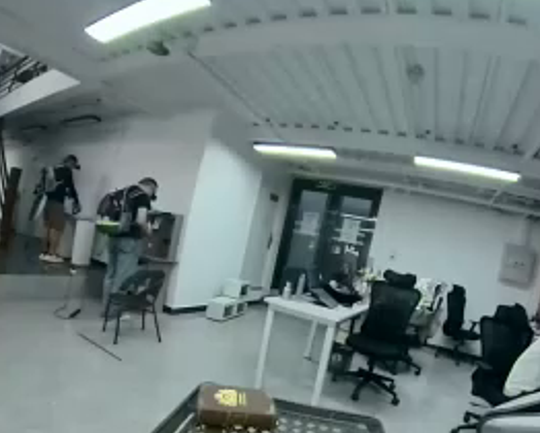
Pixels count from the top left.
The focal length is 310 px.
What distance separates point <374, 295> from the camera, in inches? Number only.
113.9
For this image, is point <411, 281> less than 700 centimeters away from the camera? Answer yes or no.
Yes.
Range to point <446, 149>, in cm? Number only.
352.3
